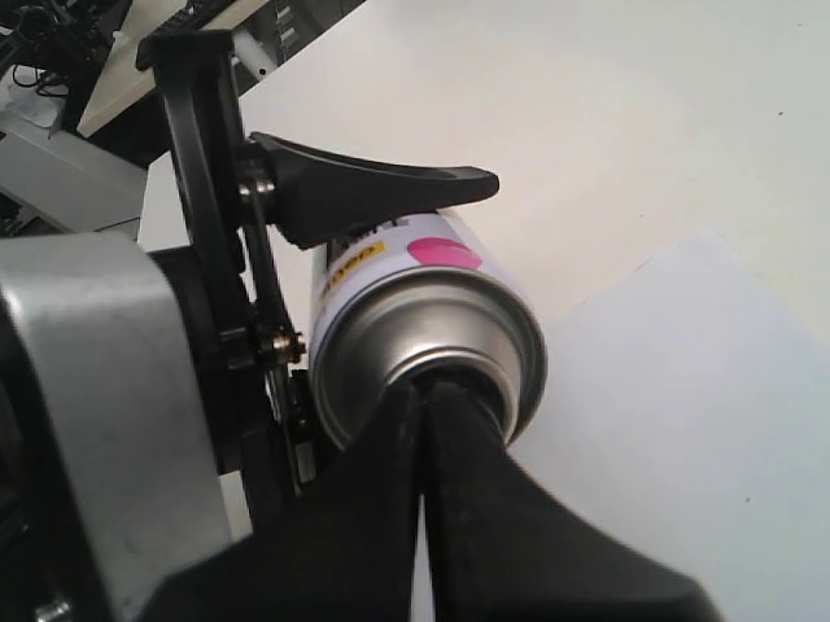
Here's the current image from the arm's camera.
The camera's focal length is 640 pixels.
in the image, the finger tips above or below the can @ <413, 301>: Below.
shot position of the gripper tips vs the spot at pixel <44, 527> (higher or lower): Higher.
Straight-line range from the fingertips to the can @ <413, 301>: 41 mm.
